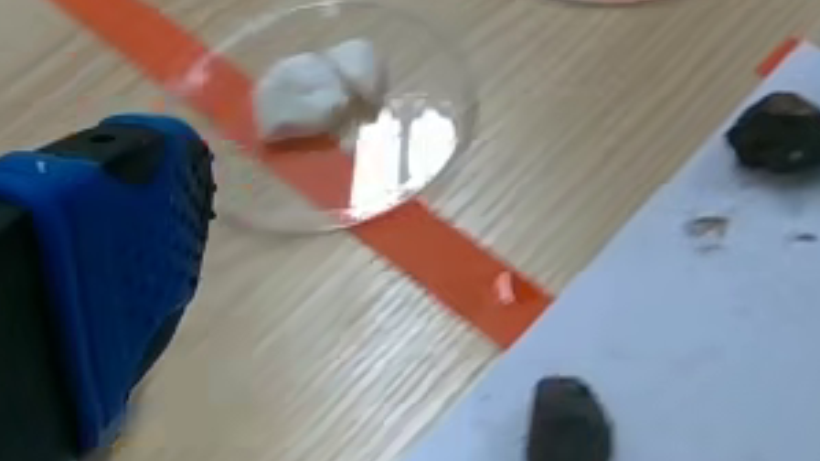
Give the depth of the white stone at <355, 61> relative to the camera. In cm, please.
32.0

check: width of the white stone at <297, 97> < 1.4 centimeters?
no

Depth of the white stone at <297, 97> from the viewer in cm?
31.1

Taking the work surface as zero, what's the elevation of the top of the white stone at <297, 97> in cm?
1.5

